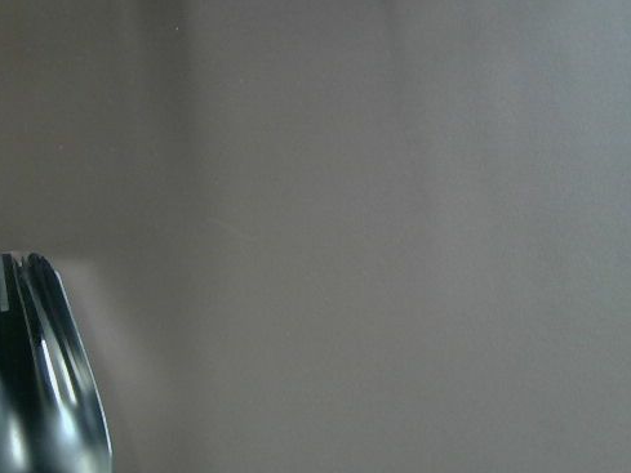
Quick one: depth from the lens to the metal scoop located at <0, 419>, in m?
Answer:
0.277 m
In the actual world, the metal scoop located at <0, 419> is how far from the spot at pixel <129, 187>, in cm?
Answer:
12.2 cm
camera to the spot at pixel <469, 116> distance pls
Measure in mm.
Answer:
304 mm
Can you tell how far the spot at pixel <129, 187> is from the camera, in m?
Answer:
0.300 m
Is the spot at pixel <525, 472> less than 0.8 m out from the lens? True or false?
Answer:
True
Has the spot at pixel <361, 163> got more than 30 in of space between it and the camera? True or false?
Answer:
False
